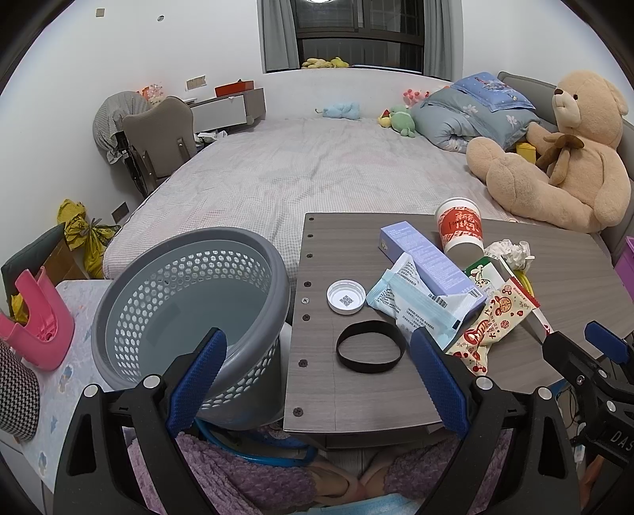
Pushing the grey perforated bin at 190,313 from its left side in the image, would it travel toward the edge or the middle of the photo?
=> The middle
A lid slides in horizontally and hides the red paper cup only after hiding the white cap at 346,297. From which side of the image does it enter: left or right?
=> Left
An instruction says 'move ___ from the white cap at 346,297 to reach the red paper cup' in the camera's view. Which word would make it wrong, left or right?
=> Left
